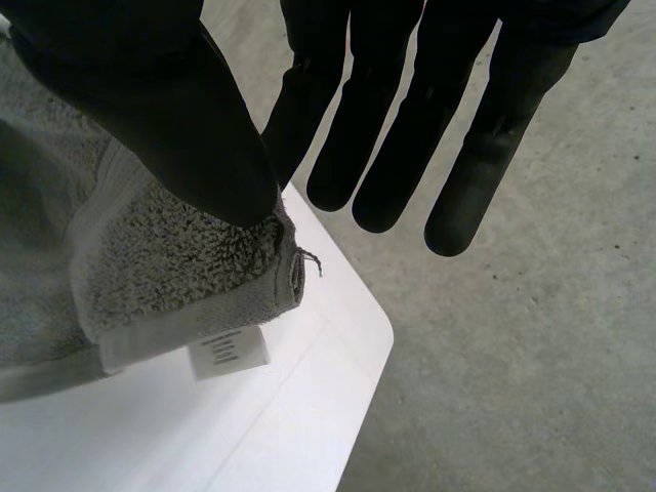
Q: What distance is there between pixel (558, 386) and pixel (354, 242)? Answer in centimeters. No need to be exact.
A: About 44 centimeters.
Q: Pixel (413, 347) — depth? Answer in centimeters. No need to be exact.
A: Approximately 79 centimeters.
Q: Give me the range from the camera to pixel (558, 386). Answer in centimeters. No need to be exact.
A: 71 centimeters or so.
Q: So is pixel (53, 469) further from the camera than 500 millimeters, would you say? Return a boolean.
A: false
